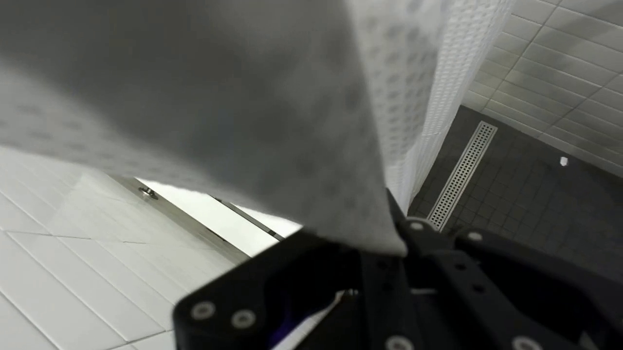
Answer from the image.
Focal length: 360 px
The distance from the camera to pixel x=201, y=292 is 91 mm.
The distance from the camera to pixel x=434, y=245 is 114 mm.
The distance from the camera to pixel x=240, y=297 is 90 mm.
